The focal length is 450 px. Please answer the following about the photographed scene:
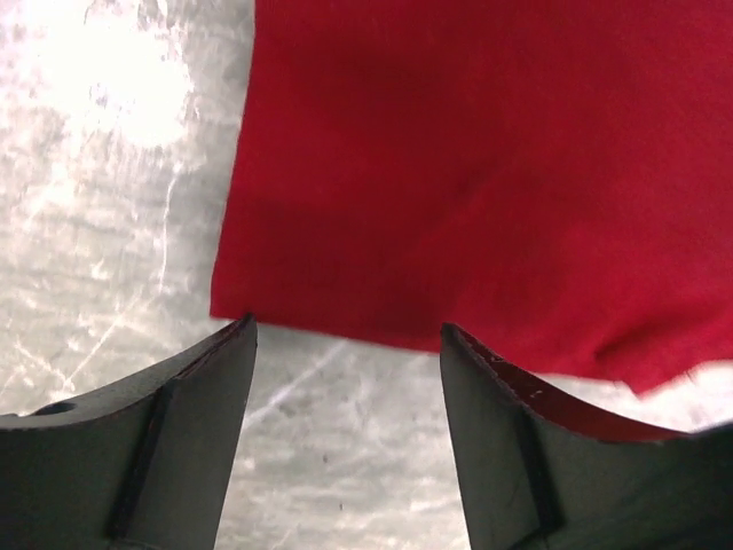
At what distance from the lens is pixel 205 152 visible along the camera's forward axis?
0.396 feet

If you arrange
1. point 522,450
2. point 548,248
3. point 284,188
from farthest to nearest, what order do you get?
point 548,248 > point 284,188 > point 522,450

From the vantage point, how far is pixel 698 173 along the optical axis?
5.18 inches

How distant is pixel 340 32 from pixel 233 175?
0.047 meters

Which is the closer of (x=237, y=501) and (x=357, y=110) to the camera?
(x=357, y=110)

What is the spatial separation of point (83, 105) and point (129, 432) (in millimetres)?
85

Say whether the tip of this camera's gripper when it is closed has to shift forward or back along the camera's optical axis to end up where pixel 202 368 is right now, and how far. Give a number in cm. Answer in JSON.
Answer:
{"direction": "back", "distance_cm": 4.8}

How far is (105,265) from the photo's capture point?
13.8 centimetres

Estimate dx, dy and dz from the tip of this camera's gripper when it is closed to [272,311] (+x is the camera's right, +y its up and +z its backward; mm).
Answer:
(-26, 6, -4)

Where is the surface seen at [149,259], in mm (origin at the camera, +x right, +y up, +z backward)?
(-67, 6, -138)

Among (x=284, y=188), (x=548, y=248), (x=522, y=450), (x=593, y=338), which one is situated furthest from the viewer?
(x=593, y=338)

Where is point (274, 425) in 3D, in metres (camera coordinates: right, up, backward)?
(-0.038, -0.063, -0.189)

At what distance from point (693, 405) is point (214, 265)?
22.6cm

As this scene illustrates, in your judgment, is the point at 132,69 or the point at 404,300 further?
the point at 404,300

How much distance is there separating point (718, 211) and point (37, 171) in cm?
20.0

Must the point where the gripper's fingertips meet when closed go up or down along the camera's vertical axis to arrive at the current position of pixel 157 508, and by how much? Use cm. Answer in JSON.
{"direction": "down", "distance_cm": 2.5}

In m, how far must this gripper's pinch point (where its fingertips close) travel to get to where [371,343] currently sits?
0.020

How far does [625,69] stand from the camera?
113 millimetres

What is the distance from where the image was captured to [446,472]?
22.4cm

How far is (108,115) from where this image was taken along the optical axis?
113 mm

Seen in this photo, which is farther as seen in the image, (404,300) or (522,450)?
(404,300)

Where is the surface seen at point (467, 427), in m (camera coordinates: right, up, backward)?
(0.025, -0.037, -0.110)

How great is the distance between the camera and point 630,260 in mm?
151

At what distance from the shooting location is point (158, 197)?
0.416 ft

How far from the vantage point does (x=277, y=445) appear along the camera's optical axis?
0.647ft

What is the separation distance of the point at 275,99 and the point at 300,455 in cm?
15.5

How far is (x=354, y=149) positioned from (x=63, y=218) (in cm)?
8.6
